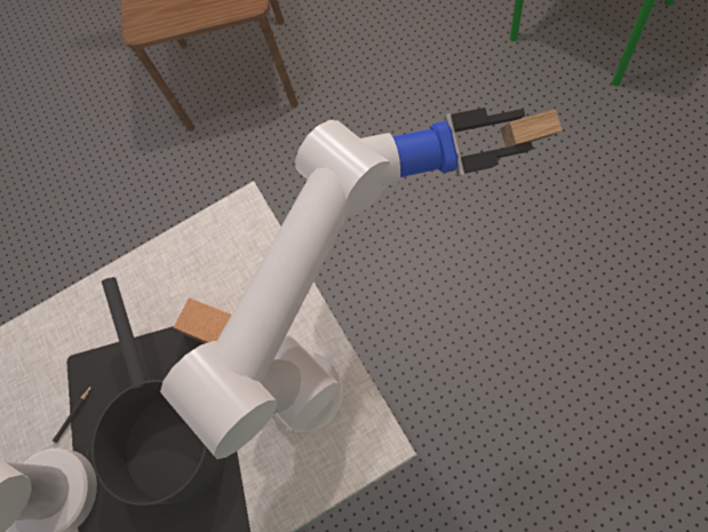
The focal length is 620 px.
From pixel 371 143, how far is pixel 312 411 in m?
0.374

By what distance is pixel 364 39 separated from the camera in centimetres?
224.6

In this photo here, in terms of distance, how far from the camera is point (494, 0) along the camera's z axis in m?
2.230

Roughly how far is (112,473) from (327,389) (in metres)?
0.346

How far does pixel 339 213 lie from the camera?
792mm

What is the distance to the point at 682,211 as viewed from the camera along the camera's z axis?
1.857 m

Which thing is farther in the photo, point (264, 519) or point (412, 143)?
point (264, 519)

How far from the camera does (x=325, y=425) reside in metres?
0.926

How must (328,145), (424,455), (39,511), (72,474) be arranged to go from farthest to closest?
(424,455) > (72,474) > (39,511) > (328,145)

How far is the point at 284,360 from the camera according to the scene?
0.830 metres

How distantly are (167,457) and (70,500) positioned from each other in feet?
0.483

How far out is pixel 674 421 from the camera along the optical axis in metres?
1.653

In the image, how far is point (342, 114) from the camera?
2.142 meters

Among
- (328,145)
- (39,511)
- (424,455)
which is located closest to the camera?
(328,145)

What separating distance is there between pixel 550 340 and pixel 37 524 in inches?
53.43

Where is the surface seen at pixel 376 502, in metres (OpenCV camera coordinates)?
(0.062, 0.644, 1.680)

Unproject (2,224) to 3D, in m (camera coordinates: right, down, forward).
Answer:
(-1.233, -0.144, 2.168)

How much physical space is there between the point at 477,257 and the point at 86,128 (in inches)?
58.76

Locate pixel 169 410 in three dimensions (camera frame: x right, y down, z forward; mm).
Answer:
(-289, 226, 969)

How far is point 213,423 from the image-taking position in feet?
2.162

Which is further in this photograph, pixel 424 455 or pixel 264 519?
pixel 424 455

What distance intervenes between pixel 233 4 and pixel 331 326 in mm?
1200
